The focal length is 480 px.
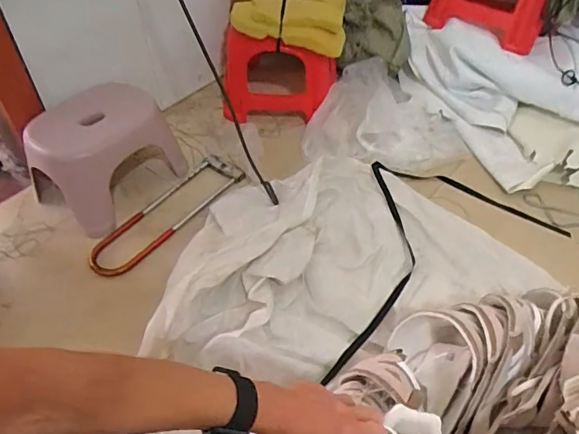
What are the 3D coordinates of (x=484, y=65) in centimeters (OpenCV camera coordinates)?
(52.2, -40.7, 128.5)

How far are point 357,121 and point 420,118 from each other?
168 mm

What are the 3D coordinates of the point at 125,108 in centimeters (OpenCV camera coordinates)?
(-34.2, -22.8, 100.1)

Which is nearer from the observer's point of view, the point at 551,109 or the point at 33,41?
the point at 33,41

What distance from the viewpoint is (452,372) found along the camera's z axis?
0.758m

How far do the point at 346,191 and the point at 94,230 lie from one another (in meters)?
0.564

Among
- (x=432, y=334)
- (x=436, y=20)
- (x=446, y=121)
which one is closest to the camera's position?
(x=432, y=334)

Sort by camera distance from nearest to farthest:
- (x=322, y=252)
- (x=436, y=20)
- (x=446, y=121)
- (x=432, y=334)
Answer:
1. (x=432, y=334)
2. (x=322, y=252)
3. (x=446, y=121)
4. (x=436, y=20)

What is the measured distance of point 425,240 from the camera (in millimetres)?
1034

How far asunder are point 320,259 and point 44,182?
64.3cm

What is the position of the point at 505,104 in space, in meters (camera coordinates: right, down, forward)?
(0.588, -0.305, 1.304)

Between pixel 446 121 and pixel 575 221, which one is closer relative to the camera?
pixel 575 221

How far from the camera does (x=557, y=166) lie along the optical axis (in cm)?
115.3

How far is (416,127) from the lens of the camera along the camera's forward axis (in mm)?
1263

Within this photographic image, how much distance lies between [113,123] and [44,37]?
0.291m

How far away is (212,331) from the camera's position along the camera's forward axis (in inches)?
33.34

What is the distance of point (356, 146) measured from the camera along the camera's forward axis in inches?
48.14

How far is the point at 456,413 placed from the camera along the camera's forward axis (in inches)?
27.48

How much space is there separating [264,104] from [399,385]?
2.756ft

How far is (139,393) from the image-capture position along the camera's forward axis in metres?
0.341

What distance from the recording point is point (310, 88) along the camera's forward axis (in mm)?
1213

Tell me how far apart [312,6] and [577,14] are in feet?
2.537

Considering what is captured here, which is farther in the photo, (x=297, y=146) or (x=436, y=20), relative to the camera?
(x=436, y=20)
